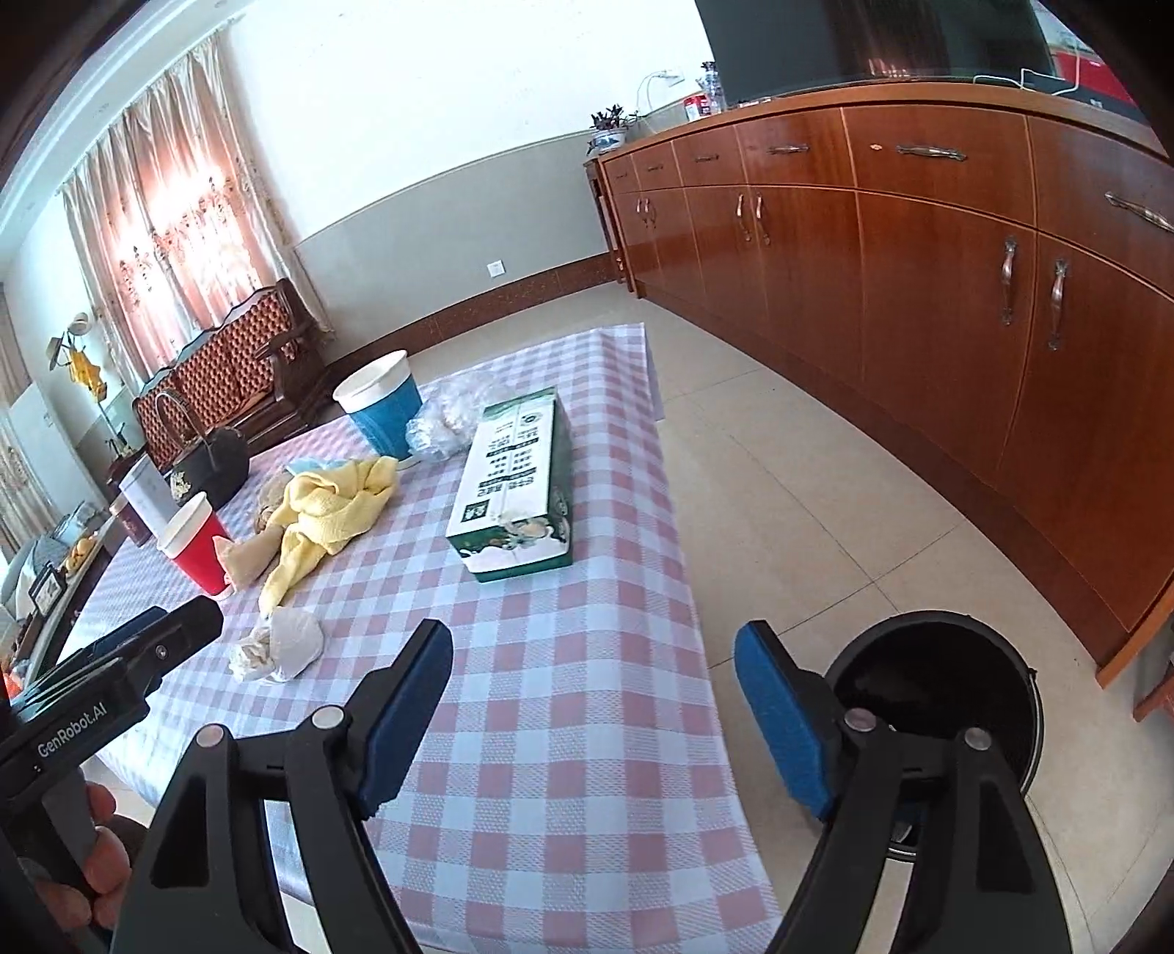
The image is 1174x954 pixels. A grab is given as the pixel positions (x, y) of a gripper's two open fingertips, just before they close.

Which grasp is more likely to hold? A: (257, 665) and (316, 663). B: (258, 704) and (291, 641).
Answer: A

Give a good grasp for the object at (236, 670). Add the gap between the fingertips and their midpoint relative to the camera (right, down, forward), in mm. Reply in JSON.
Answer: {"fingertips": [[252, 713], [317, 602]], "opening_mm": 87, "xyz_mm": [-186, 91, 215]}

